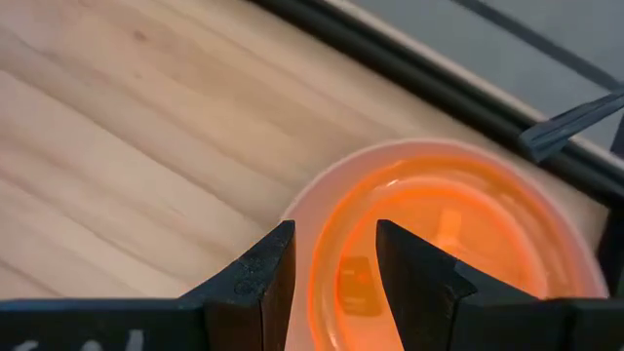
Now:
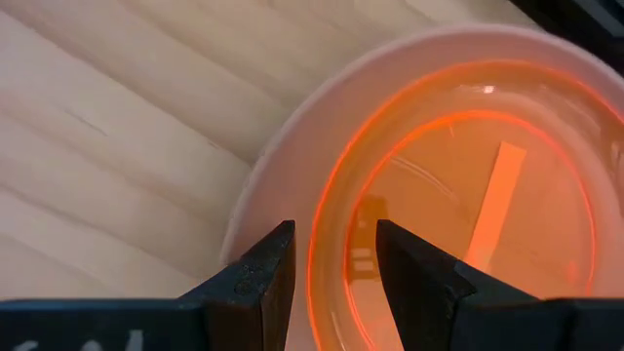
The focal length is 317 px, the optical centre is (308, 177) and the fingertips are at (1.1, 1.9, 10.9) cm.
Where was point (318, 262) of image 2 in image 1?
[316, 294]
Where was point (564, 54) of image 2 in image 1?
[476, 154]
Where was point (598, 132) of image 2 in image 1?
[511, 201]
